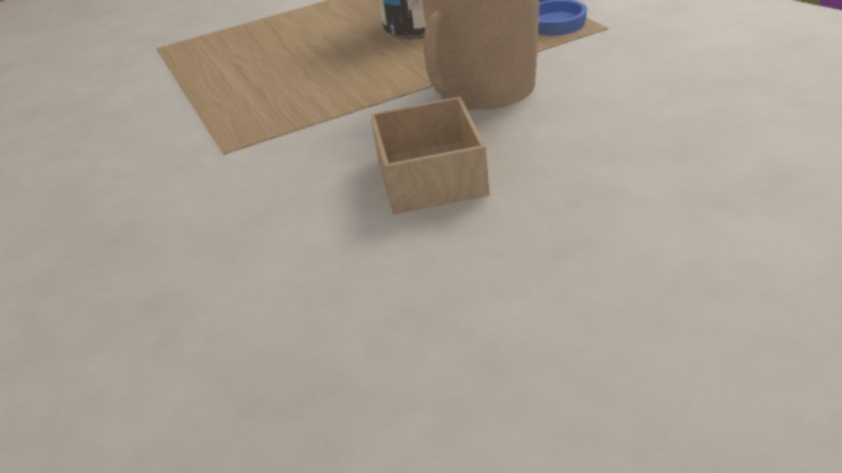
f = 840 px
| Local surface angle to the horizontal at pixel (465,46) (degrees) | 87 |
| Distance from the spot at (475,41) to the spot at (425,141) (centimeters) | 9.0 |
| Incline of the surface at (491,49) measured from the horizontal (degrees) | 87 |
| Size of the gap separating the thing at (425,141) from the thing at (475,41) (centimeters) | 3.1 |
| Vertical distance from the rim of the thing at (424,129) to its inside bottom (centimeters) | 3.7 |
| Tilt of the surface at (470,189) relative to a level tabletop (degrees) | 90 |
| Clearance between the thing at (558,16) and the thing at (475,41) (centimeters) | 7.3 |
